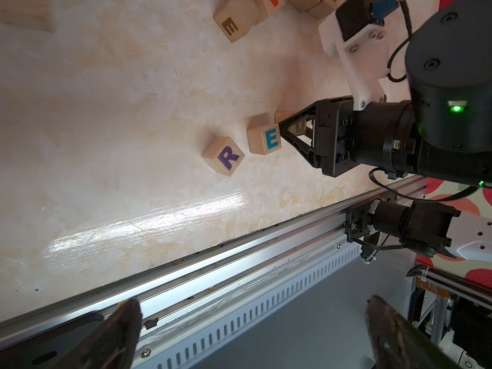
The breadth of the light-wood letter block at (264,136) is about 0.038 metres.
